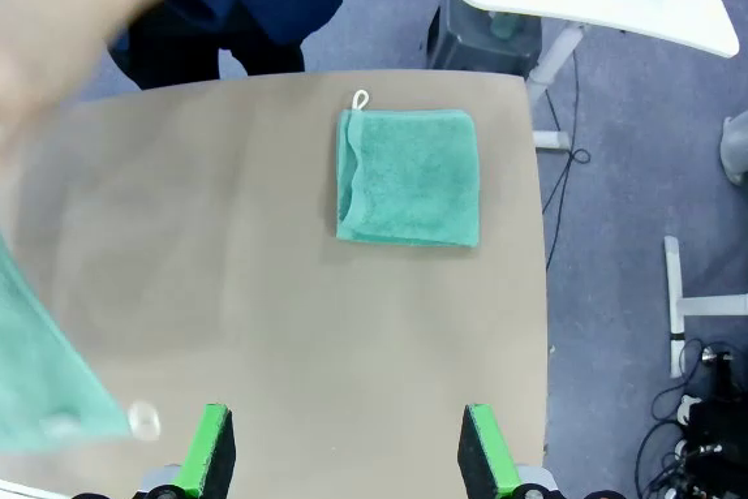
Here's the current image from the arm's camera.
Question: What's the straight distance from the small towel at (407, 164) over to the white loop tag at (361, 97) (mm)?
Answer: 120

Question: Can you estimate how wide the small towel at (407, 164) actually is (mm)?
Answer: 174

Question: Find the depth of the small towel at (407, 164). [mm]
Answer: 559

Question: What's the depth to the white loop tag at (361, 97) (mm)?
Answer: 588

